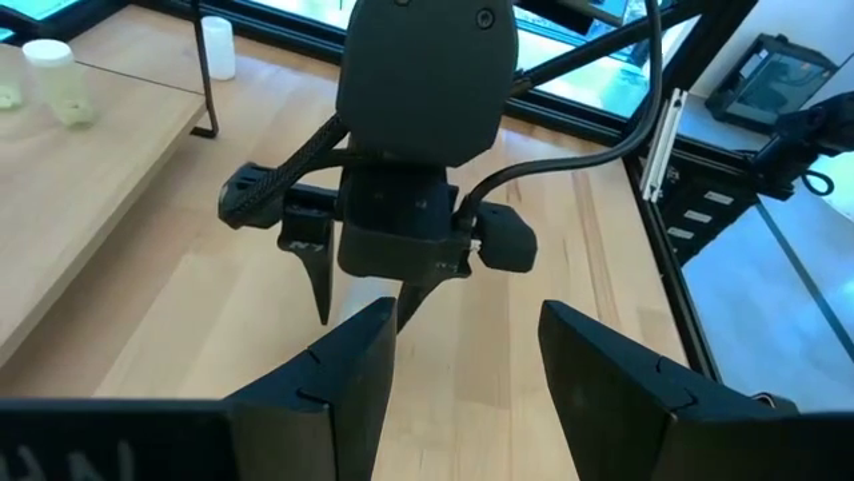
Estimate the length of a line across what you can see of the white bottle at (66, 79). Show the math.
Actual size ≈ 3.0 cm
Endpoints: (41, 90), (81, 73)
Size in pixels = √((81 - 41)² + (90 - 73)²) = 43 px
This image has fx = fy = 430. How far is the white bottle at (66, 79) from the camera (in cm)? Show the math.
Depth = focal length × actual size / size in pixels = 430 × 3.0 / 43 = 30.0 cm
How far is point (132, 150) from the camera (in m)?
0.347
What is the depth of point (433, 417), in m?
0.319
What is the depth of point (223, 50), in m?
0.490
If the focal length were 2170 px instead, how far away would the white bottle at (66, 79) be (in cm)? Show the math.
Depth = focal length × actual size / size in pixels = 2170 × 3.0 / 43 = 151.4 cm
